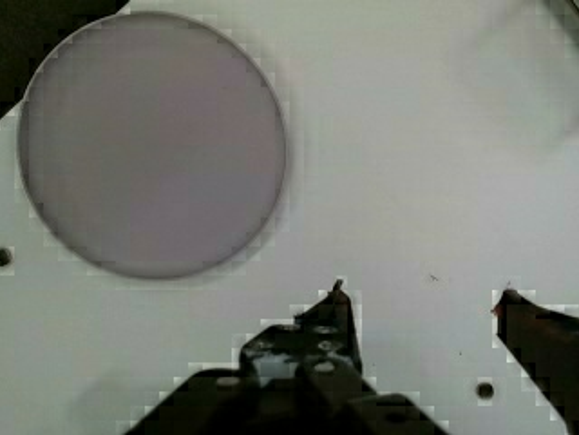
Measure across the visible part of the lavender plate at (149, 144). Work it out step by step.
Actual size ≈ 22.8 cm
Edge pixels: (18, 145), (284, 145)
Size in the image = 284 − 18 = 266 px
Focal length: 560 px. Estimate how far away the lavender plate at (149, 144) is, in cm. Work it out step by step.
Distance = focal length × actual size ÷ size in the image = 560 × 22.8 ÷ 266 = 48.0 cm
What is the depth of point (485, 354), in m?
0.527
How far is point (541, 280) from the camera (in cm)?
52.7
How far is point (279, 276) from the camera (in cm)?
52.8
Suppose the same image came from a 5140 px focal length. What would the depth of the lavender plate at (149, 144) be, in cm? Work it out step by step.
Distance = focal length × actual size ÷ size in the image = 5140 × 22.8 ÷ 266 = 440.6 cm
